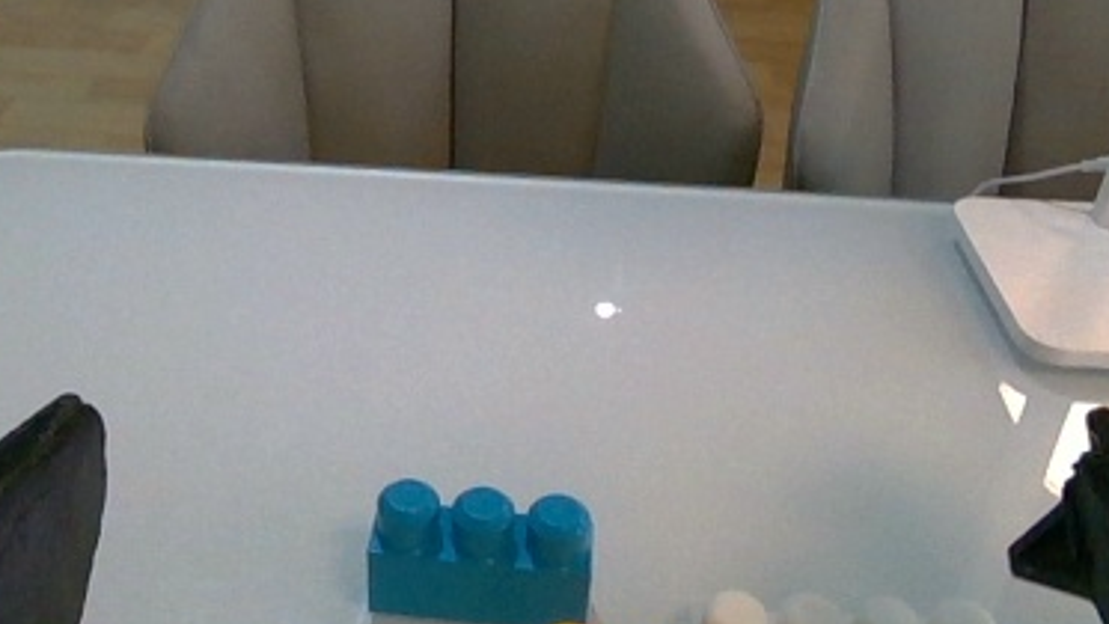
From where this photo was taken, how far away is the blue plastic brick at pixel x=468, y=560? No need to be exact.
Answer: about 496 millimeters
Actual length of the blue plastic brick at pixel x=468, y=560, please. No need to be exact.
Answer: about 94 millimeters
